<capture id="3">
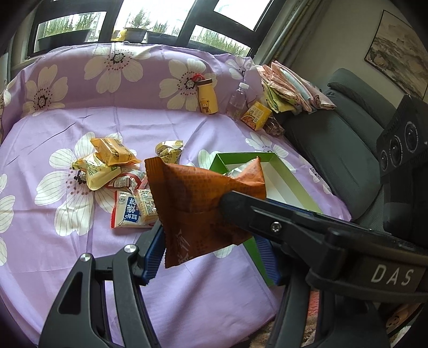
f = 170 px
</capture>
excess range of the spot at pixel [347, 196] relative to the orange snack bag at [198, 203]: 0.51 m
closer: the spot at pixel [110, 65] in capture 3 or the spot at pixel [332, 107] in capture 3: the spot at pixel [110, 65] in capture 3
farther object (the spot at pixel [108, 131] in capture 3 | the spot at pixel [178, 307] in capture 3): the spot at pixel [108, 131] in capture 3
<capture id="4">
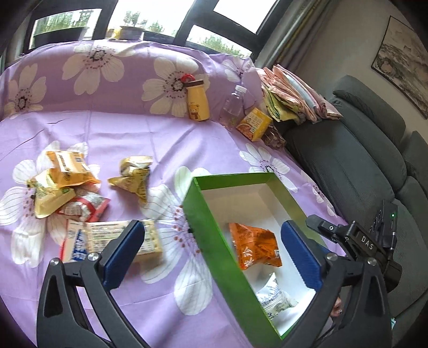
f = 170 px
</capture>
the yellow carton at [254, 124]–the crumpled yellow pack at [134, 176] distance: 0.49 m
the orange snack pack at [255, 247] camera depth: 0.23 m
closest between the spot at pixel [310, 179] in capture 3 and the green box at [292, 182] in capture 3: the green box at [292, 182] in capture 3
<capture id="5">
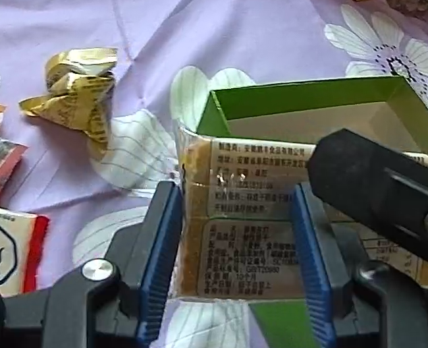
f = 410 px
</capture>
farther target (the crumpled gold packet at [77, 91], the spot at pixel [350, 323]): the crumpled gold packet at [77, 91]
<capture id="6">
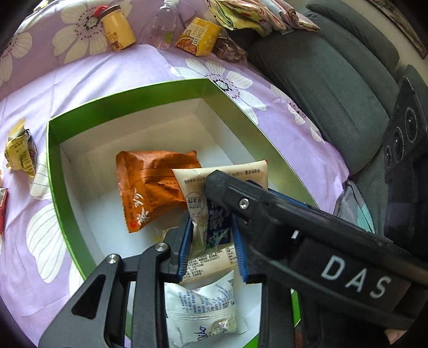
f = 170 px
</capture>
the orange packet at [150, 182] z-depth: 0.14 m
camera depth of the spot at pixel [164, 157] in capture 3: 0.32 m
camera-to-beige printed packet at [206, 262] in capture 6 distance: 0.14 m
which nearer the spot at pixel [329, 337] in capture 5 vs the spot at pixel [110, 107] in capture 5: the spot at pixel [329, 337] in capture 5
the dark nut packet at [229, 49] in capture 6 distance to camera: 0.40 m
